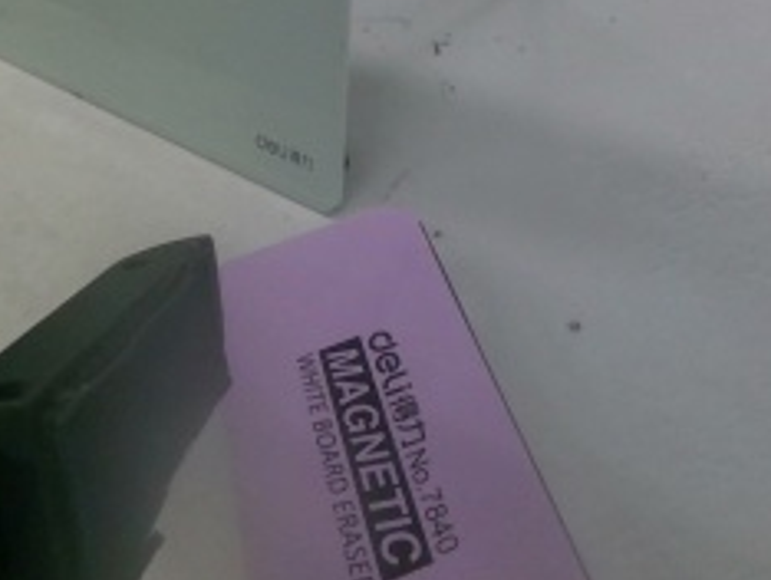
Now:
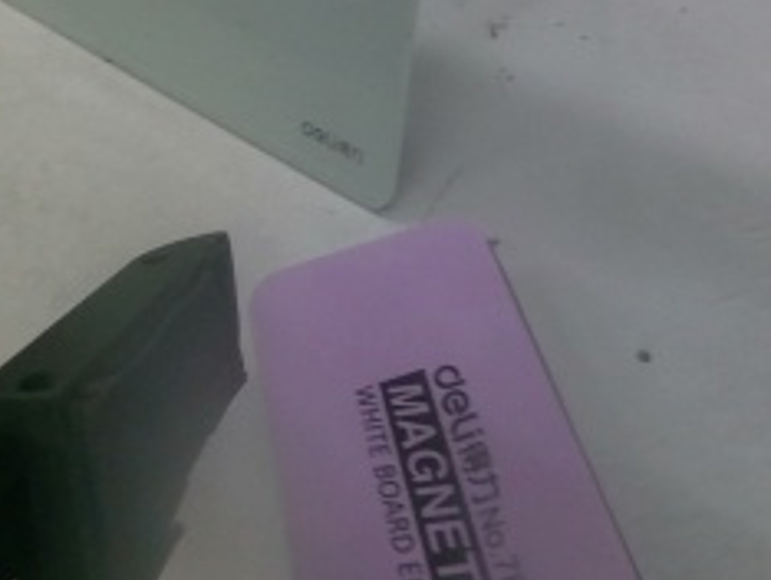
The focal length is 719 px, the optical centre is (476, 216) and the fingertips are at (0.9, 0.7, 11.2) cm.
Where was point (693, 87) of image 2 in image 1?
[622, 87]
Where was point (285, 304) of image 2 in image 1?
[233, 289]
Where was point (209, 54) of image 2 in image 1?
[168, 80]
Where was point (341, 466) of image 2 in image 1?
[282, 424]
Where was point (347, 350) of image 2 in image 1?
[290, 325]
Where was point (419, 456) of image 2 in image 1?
[353, 410]
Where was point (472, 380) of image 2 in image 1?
[404, 344]
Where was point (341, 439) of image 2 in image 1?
[286, 407]
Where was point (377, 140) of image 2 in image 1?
[324, 148]
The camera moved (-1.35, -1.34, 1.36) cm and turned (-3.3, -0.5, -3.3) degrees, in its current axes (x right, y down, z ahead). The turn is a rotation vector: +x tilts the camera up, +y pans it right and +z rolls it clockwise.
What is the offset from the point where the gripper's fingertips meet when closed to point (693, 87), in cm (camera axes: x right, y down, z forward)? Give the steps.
In image 1: (622, 87)
Lens distortion: small
Without the rotation = (622, 87) rotated by (3.3, 0.5, 3.3) degrees = (639, 52)
Shift in x = 639 - 693 = -54 px
Pixels from centre = 639 - 476 = 163 px
Depth = (focal length * move right - pixels from centre * move ahead) / shift = (719 * (-1.35) - 163 * 1.36) / (-54) = (-970.65 - 221.68) / (-54) = -1192.33 / (-54) = 22.1 cm
Right of the camera = (x - centre x) * depth / focal length = (693 - 476) * 22.1 / 719 = 6.7 cm
Down from the camera = (y - centre y) * depth / focal length = (87 - 216) * 22.1 / 719 = -4.0 cm
From the fingertips = (right, down, depth) - fingertips = (6.7, -4.0, 22.1) - (0.9, 0.7, 11.2) = (5.8, -4.7, 10.9) cm
Would the fingertips close on that exact spot? no
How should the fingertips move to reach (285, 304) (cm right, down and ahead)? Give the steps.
In image 1: (233, 289)
Lens distortion: small
Without the rotation = (233, 289) rotated by (3.3, 0.5, 3.3) degrees = (238, 233)
Shift in y = 233 - 304 = -71 px
Pixels from centre = 233 - 216 = 17 px
Depth = (focal length * move down - pixels from centre * move ahead) / shift = (719 * (-1.34) - 17 * 1.36) / (-71) = (-963.46 - 23.12) / (-71) = -986.58 / (-71) = 13.9 cm
Right of the camera = (x - centre x) * depth / focal length = (285 - 476) * 13.9 / 719 = -3.7 cm
Down from the camera = (y - centre y) * depth / focal length = (304 - 216) * 13.9 / 719 = 1.7 cm
From the fingertips = (right, down, depth) - fingertips = (-3.7, 1.7, 13.9) - (0.9, 0.7, 11.2) = (-4.6, 1.0, 2.7) cm
Would the fingertips close on that exact spot? no
